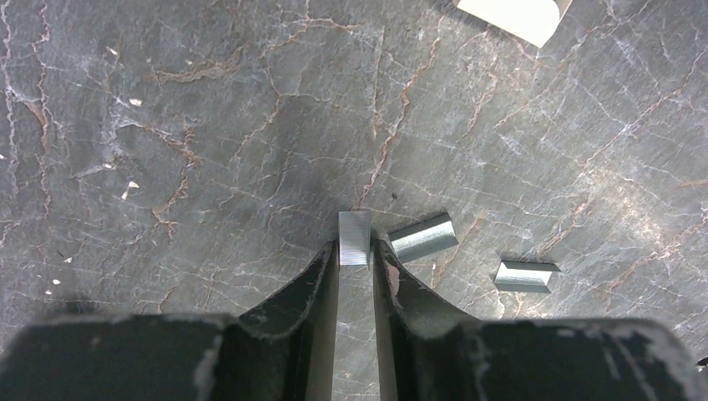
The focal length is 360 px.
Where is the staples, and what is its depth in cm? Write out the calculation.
Position in the image: (354, 236)
Endpoints: (339, 238), (370, 238)
Span in the image = 370 - 339 = 31 px
True span: about 1.3 cm
Distance from the camera = focal length * true span / span in the image = 360 * 1.3 / 31 = 15.1 cm
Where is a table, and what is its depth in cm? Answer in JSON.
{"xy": [208, 125], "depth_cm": 12.5}
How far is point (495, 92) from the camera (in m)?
0.126
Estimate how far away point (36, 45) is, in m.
0.110
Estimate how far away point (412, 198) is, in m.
0.143
